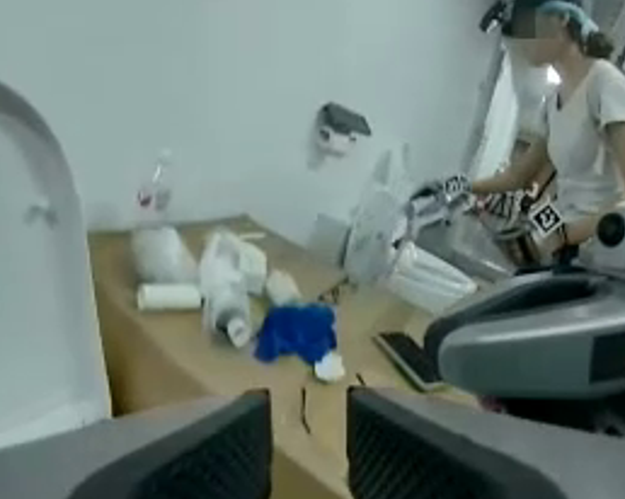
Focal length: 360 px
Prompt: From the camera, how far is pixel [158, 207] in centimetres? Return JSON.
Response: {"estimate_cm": 71.1}

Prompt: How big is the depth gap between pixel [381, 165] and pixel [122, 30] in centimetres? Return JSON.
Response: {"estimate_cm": 125.5}

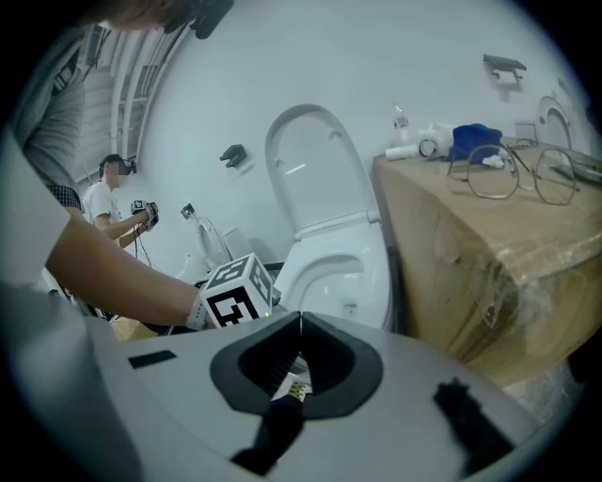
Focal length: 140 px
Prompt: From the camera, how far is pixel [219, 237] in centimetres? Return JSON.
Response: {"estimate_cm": 97.0}

